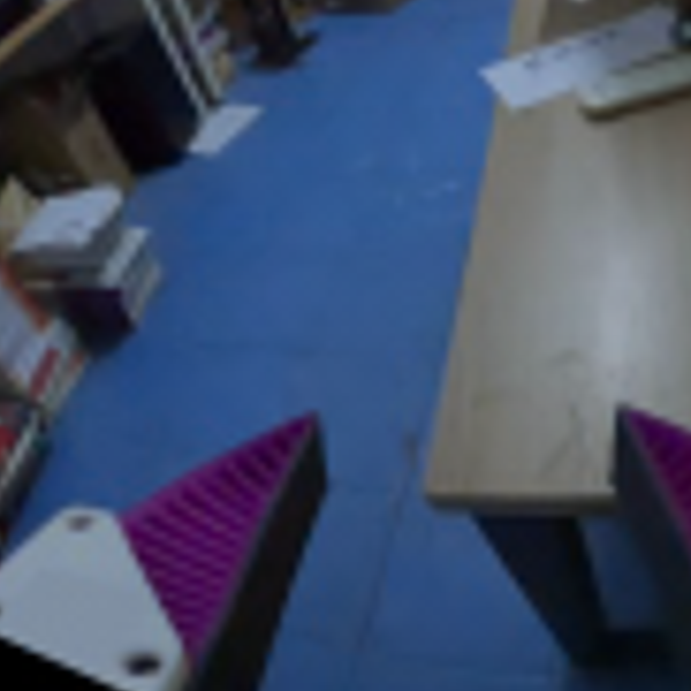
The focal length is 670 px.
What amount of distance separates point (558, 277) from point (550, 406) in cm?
9.7

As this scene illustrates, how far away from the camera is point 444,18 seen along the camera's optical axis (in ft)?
7.602

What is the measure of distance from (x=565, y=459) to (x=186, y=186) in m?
2.017

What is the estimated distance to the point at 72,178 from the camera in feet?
6.710

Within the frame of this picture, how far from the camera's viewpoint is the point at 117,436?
151.5 centimetres

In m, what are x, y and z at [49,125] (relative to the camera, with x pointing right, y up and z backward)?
(-0.964, 0.628, -1.883)

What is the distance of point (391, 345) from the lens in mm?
1407

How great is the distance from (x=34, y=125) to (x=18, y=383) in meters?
0.890

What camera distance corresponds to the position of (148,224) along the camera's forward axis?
2.072m

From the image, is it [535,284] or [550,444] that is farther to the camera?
[535,284]

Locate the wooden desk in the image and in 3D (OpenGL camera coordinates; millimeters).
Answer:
(664, 269), at (198, 41, -380)

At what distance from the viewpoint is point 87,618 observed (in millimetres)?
94

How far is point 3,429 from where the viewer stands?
1.479 m

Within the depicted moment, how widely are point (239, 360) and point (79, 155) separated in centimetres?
100.2

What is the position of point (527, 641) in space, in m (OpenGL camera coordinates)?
(0.250, -0.472, -0.921)

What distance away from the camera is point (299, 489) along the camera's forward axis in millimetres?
155

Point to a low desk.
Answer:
(56,26)

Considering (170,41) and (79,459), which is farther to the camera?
(170,41)

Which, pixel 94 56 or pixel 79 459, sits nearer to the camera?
pixel 79 459
